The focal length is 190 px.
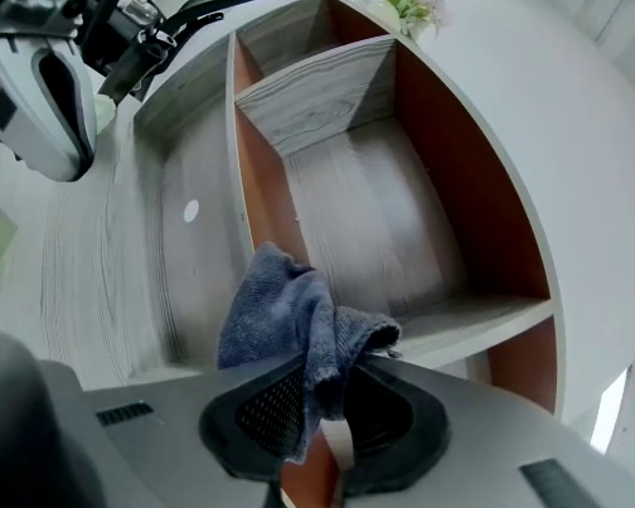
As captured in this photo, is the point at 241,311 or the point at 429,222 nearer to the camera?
the point at 241,311

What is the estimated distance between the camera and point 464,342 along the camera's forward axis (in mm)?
97

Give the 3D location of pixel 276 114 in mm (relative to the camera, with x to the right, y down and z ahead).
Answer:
(-57, -187, 223)

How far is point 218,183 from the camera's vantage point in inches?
13.73

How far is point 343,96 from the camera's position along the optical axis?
21.7 cm

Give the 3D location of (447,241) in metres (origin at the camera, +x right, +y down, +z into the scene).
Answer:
(0.173, -0.018, 0.221)

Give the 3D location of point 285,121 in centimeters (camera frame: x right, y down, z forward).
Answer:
(-4.7, -18.7, 23.9)

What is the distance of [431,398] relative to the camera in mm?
50

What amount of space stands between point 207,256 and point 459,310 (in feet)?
1.295

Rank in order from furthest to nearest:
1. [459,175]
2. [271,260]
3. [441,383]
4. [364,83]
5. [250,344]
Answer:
[364,83], [459,175], [271,260], [250,344], [441,383]

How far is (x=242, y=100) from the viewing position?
0.188 meters

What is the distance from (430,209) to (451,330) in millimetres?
173

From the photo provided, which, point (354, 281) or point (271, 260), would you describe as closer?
point (271, 260)

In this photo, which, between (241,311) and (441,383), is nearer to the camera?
(441,383)

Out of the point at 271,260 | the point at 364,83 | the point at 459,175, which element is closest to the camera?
the point at 271,260

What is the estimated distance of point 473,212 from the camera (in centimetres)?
16.1

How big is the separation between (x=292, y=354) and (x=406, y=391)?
62 mm

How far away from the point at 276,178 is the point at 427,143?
0.682 feet

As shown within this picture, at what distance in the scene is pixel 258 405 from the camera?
0.061 m

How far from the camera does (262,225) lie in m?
0.180

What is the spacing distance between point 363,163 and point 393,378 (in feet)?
0.923

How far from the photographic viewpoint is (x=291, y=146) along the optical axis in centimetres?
29.3

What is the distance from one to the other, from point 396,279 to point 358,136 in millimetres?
231
